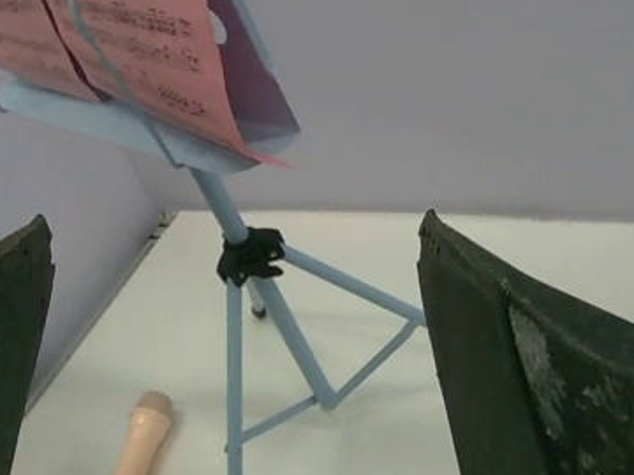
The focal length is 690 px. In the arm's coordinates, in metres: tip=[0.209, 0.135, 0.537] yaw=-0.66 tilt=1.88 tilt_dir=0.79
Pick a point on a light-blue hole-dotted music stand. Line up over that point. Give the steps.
Light-blue hole-dotted music stand: pixel (122, 124)
Going straight down, the gripper lands: below the picture
Gap right in the picture ≈ -0.116 m
Gap up in the picture ≈ 0.261 m
Picture right, in the arm's axes = (cos(yaw), sin(yaw)) = (cos(-0.66), sin(-0.66)) = (0.790, -0.613)
Picture up, in the arm's axes = (-sin(yaw), cos(yaw)) = (0.613, 0.790)
Move = gap right · picture right + gap up · picture up = -0.116 · (0.790, -0.613) + 0.261 · (0.613, 0.790) = (0.068, 0.277) m
Goal = tip + move = (0.209, 0.135) + (0.068, 0.277) = (0.277, 0.412) m
Length of the move = √(0.068² + 0.277²) = 0.285 m
Lined up before moving (within 0.02 m)? 0.285 ≥ 0.02, so no
